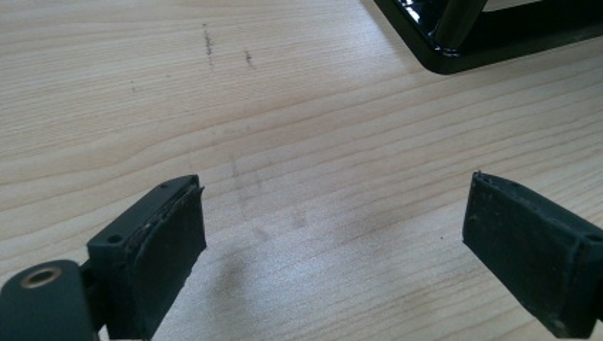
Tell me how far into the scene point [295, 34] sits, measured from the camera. It's 7.3 in away.
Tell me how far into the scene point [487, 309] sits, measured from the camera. It's 4.4 in away.
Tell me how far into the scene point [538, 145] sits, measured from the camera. It's 5.9 in away.
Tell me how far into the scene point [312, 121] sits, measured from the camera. It's 6.1 in away.
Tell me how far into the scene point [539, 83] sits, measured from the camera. It's 6.7 in away.
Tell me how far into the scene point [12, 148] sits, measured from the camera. It's 5.7 in away.
